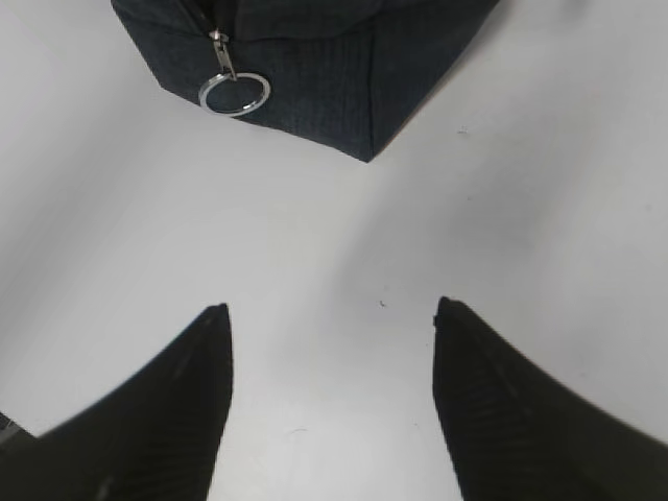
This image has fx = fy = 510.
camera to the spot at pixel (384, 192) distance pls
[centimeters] Looks like 27.3 cm.
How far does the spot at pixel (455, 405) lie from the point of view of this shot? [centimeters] Approximately 10.3 cm.
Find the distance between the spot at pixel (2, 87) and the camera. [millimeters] About 303 mm.
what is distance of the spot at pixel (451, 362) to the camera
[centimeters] I'd say 10.4 cm.
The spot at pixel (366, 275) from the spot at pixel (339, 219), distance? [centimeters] Approximately 3.3 cm.
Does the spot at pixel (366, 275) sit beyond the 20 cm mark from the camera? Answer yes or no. Yes
